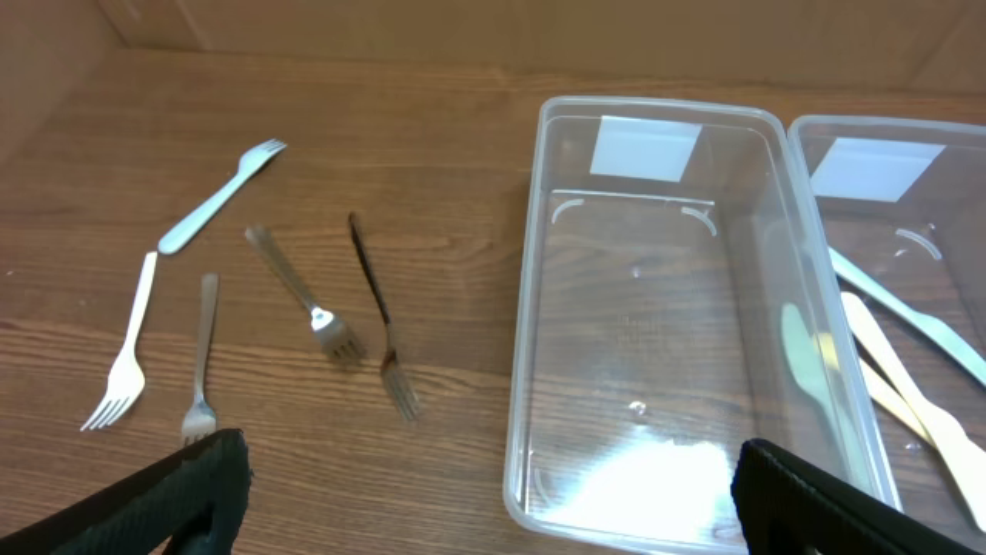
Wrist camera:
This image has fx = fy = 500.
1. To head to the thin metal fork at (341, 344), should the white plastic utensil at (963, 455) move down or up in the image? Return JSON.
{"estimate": "up"}
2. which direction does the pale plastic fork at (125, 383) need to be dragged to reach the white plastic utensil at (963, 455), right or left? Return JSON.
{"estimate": "right"}
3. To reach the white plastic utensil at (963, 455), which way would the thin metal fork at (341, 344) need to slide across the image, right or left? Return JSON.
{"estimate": "right"}
